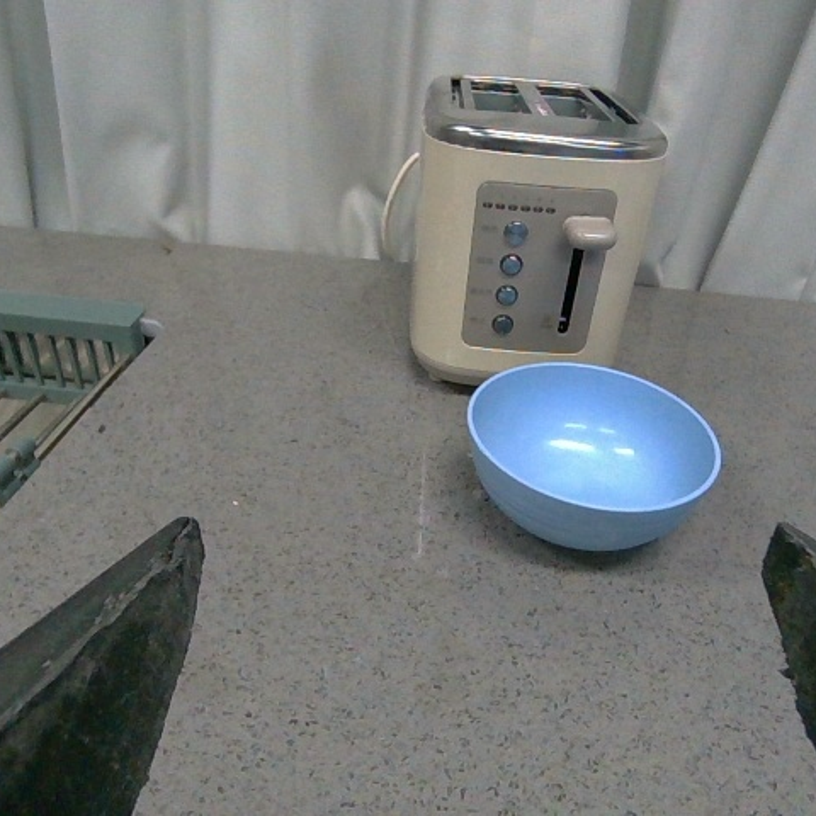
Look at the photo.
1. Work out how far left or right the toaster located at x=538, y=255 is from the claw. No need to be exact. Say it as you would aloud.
Right: seven centimetres.
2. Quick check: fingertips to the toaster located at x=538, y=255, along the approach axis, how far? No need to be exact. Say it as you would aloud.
Thirty-four centimetres.
